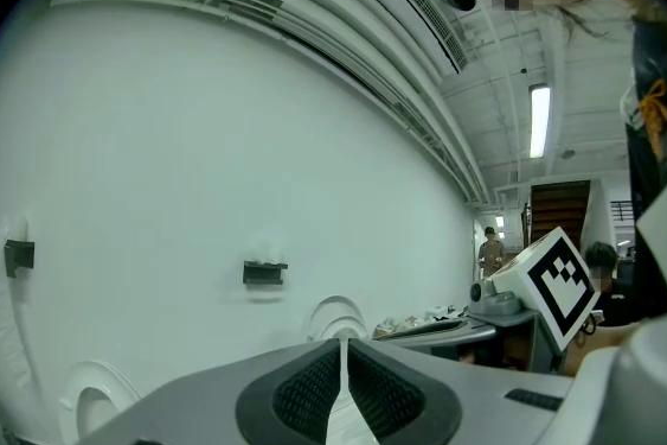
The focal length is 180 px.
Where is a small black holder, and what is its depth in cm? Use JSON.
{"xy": [264, 273], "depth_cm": 74.9}
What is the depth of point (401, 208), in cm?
154.4
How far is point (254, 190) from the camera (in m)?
0.756
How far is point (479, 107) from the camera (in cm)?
138.8
